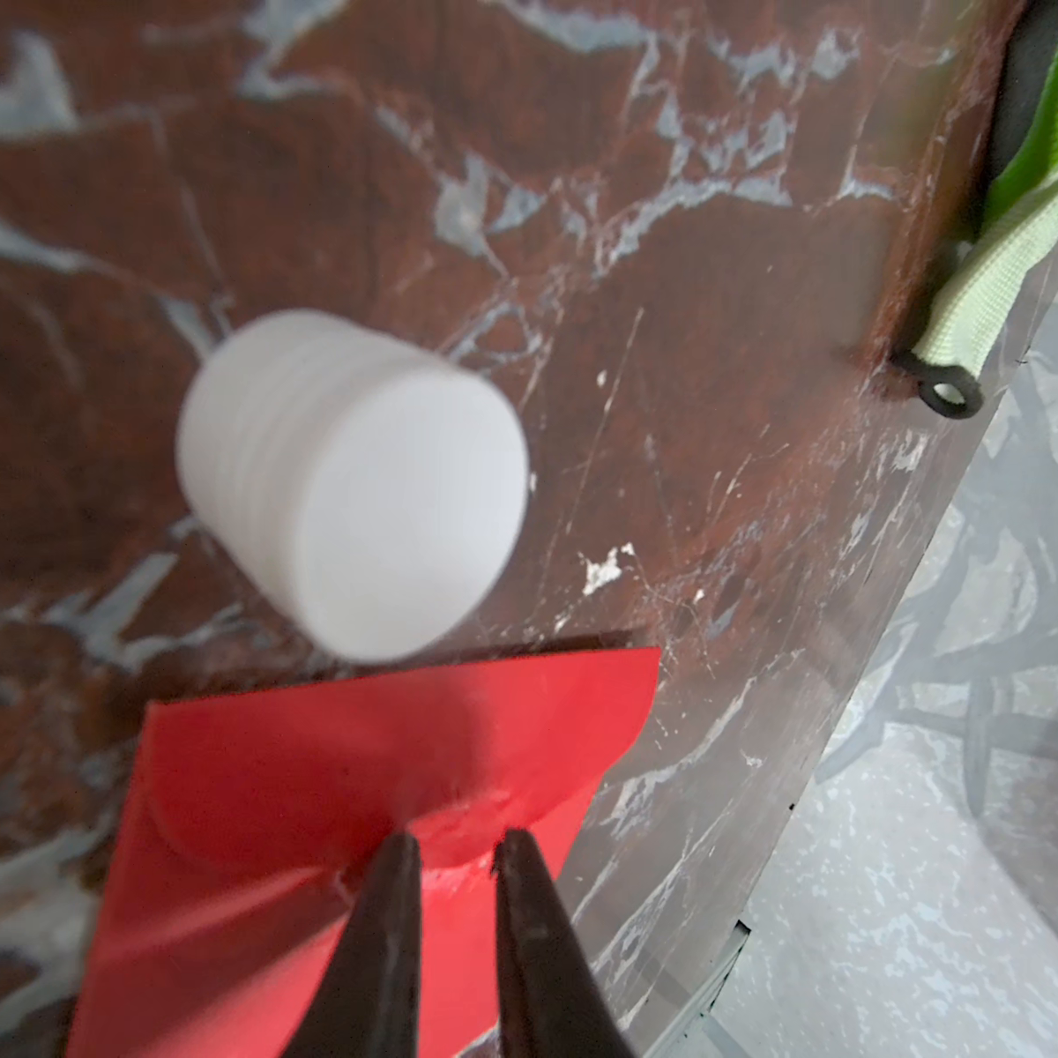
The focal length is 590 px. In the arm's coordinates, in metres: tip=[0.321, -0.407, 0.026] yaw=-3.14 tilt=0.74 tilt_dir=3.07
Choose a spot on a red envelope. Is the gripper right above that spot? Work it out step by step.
Red envelope: pixel (278, 780)
Spot straight below the gripper: (429, 827)
Offset right in the picture: about -0.022 m
Offset up in the picture: about 0.027 m
Picture right, in the arm's axes = (cos(yaw), sin(yaw)) = (cos(-3.14), sin(-3.14)) = (-1.000, -0.002)
Picture up, in the arm's axes = (-sin(yaw), cos(yaw)) = (0.002, -1.000)
Move = offset right * picture right + offset up * picture up = -0.022 * (-1.000, -0.002) + 0.027 * (0.002, -1.000) = (0.022, -0.027) m
Target = tip + move = (0.321, -0.407) + (0.022, -0.027) = (0.343, -0.434) m
Distance to move = sqrt(0.022^2 + (-0.027)^2) = 0.035 m
Lined up (within 0.02 m)? 0.035 >= 0.02, so no
